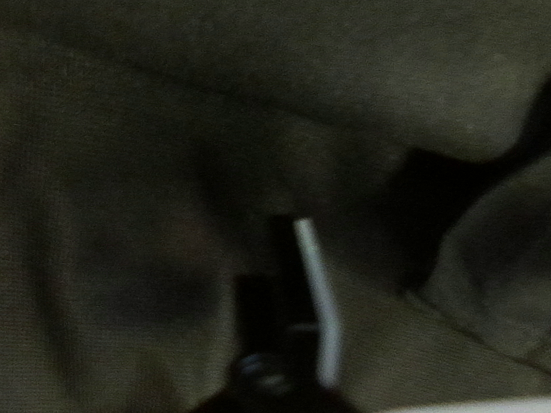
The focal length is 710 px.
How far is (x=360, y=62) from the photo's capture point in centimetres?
13.1

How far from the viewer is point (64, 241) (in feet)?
0.465

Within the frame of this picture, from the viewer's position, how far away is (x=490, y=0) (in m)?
0.131

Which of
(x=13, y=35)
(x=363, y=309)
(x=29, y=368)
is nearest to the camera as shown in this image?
(x=13, y=35)

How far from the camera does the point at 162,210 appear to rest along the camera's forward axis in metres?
0.148

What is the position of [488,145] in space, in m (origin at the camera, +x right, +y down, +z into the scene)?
(0.041, -0.012, 0.146)

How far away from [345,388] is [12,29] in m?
0.108

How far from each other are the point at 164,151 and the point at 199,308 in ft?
0.120

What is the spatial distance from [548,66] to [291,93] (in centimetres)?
4.9

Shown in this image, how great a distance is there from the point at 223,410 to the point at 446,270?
77 mm

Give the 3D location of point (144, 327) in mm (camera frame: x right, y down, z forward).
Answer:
(-29, 27, 153)

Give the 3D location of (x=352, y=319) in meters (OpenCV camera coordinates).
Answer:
(0.018, 0.026, 0.167)

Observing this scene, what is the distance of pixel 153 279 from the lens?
0.151 meters

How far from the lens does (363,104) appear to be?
13.6 centimetres

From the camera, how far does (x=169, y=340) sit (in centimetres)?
15.6

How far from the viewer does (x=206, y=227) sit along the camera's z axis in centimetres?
15.2

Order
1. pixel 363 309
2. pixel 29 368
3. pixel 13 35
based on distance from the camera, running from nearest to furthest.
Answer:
pixel 13 35 < pixel 29 368 < pixel 363 309

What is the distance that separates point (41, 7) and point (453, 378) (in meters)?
0.126

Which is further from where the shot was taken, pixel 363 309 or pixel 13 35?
pixel 363 309

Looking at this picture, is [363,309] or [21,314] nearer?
[21,314]

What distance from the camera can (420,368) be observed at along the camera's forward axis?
0.571ft

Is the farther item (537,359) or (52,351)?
(537,359)
